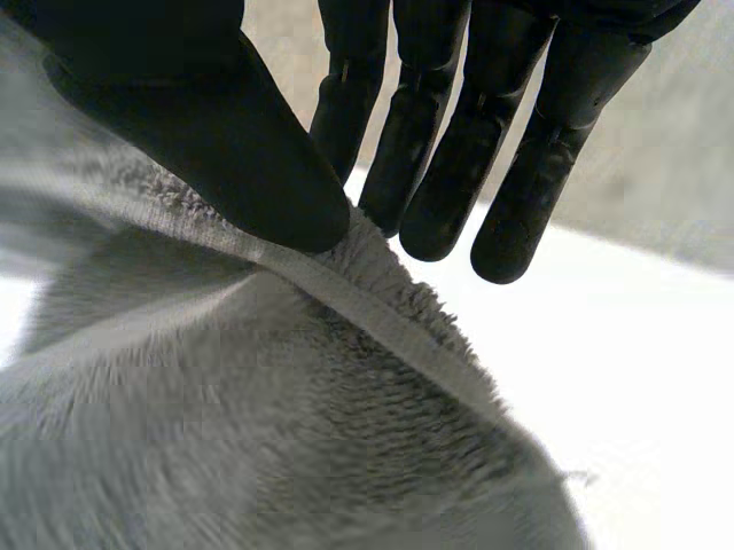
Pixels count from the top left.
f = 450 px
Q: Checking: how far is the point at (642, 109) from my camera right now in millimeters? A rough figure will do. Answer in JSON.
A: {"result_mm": 532}
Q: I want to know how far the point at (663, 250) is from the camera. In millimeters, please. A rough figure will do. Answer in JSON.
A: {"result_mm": 566}
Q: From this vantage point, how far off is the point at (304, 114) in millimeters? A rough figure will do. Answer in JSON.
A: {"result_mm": 777}
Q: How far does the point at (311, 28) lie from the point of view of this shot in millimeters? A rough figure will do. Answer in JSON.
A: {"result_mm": 717}
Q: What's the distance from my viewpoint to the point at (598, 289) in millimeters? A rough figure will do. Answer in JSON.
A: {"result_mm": 500}
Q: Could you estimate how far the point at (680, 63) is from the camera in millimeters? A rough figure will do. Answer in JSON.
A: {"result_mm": 501}
